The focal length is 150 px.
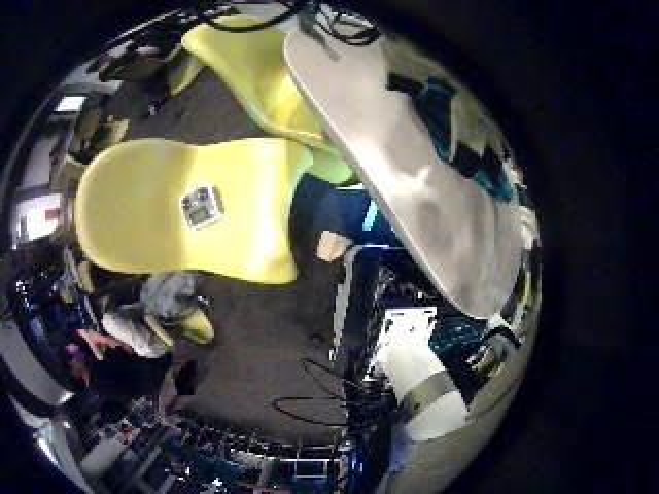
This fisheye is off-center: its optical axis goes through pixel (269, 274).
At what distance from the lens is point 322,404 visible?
1204 mm

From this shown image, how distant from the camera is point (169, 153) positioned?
0.38m

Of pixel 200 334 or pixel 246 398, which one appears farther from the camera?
pixel 246 398

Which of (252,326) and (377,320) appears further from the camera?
(252,326)

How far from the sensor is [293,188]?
18.25 inches

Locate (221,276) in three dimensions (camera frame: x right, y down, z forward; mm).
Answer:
(-344, 21, 1116)

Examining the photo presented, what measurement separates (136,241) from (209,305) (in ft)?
2.96

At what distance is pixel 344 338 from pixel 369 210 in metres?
0.59

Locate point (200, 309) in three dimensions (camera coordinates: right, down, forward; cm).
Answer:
(-56.7, 30.4, 122.7)

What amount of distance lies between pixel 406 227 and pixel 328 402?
1.75 metres

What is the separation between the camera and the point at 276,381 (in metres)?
1.30

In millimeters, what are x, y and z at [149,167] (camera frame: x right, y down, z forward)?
(-386, -348, 355)

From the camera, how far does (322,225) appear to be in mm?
854

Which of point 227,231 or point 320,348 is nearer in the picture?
point 227,231

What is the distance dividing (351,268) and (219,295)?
0.94 meters

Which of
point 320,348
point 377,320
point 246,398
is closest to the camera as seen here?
point 377,320

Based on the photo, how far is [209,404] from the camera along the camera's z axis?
5.934ft

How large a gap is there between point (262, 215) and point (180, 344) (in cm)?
106.0

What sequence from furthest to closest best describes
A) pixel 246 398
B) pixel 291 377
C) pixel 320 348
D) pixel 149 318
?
pixel 246 398, pixel 291 377, pixel 320 348, pixel 149 318

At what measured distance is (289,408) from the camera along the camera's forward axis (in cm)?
131.8

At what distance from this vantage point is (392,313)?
222 mm

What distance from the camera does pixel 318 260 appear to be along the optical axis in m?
0.92

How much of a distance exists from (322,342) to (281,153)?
1185 millimetres
